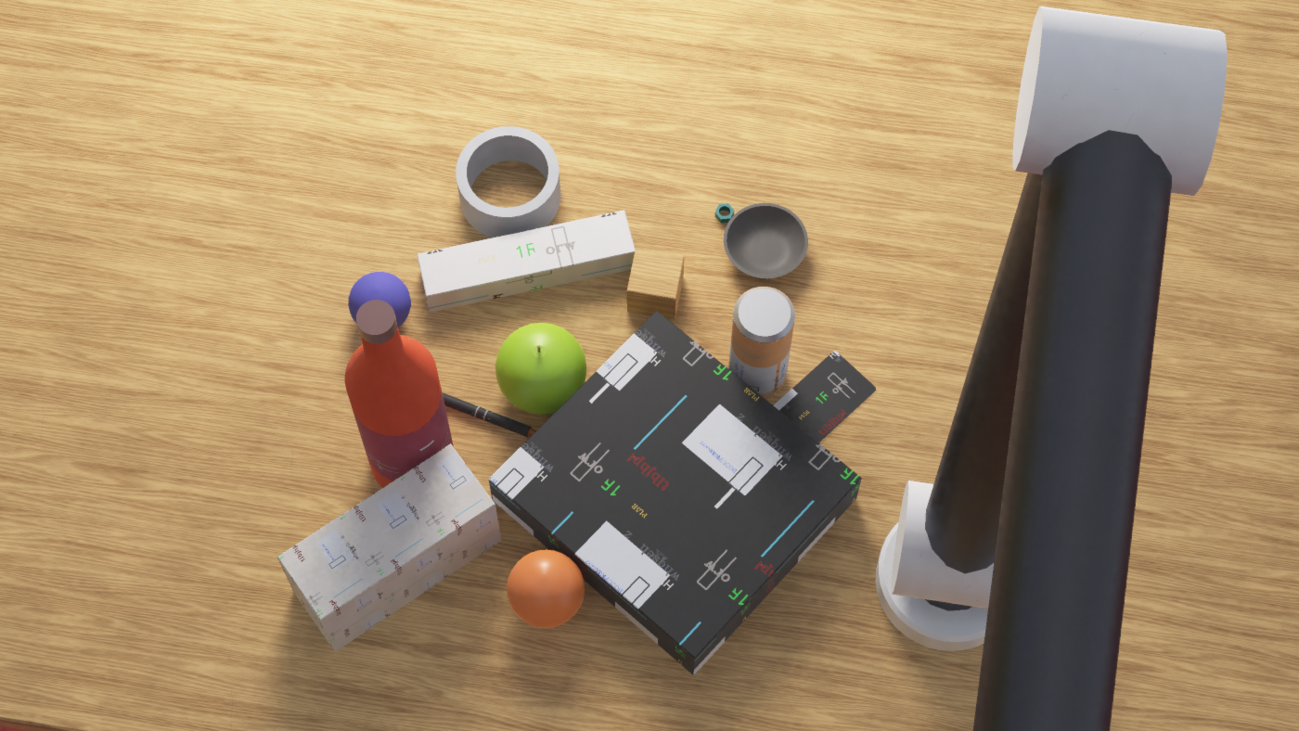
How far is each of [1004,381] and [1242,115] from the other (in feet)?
2.395

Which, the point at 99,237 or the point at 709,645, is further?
the point at 99,237

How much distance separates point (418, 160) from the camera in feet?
6.906

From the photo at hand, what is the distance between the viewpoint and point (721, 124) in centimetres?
212.1

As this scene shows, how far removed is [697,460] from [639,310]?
17.9cm

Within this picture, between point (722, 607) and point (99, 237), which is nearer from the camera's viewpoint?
point (722, 607)

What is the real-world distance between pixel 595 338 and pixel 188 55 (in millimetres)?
500

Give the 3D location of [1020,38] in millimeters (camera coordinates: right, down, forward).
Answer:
(362, -320, 2161)

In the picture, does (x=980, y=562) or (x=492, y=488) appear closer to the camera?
(x=980, y=562)

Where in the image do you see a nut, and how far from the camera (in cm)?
(724, 208), 208.0 cm

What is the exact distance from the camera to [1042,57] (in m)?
1.237

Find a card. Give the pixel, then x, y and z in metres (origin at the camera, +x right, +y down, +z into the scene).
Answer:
(826, 396), at (0.160, 0.028, 2.007)

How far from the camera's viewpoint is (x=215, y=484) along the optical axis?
6.470 feet

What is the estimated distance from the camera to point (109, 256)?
2.063 m

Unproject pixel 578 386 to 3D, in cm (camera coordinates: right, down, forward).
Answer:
(-6.3, 1.9, 196.1)

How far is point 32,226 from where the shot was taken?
6.808 ft

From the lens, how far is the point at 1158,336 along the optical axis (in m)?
2.033

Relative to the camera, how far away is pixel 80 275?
2.055 metres

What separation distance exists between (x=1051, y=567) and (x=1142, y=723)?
0.747 meters
